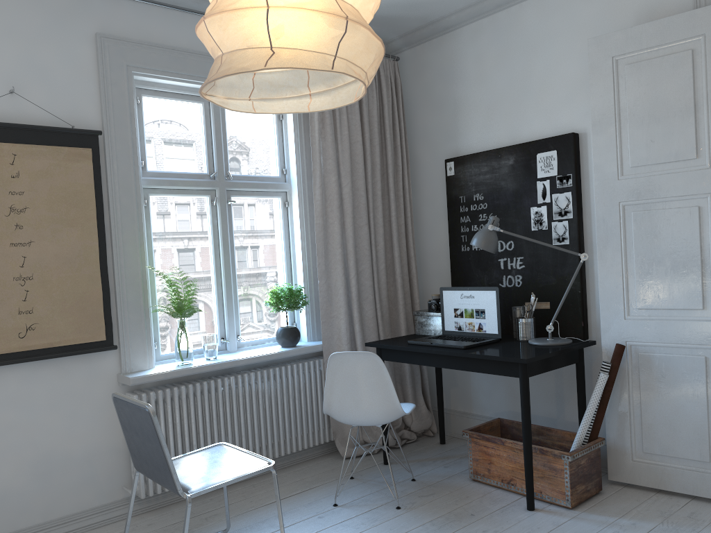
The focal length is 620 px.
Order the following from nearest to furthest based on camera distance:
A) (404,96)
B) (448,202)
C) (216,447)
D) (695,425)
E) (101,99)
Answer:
(216,447) < (695,425) < (101,99) < (448,202) < (404,96)

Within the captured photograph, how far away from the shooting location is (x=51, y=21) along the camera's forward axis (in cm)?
307

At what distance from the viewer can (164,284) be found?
3556 millimetres

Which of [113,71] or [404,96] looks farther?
[404,96]

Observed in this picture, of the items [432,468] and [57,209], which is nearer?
[57,209]

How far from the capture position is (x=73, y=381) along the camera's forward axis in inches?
122

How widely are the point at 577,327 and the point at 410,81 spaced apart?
6.92ft

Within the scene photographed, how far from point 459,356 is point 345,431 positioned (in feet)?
3.76

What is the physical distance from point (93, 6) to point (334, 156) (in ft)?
5.09

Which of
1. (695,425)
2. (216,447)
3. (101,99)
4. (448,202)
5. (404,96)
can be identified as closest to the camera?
(216,447)

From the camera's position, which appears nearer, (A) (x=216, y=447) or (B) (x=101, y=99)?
(A) (x=216, y=447)

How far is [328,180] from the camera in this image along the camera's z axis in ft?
12.8

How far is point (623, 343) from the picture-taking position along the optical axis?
319cm

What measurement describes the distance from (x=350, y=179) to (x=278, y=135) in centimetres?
58

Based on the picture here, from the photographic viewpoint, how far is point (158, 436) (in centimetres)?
226

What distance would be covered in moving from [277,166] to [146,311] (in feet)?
4.34

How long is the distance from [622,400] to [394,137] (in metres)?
2.25

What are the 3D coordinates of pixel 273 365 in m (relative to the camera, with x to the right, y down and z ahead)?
(-0.51, 0.54, 3.83)

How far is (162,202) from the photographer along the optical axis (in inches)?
140

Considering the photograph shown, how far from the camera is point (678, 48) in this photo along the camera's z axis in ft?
9.63

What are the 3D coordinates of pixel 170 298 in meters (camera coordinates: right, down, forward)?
(-1.07, 0.12, 3.58)

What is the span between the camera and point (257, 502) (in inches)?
131

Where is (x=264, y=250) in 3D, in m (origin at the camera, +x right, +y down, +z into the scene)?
(-0.59, -0.17, 4.00)
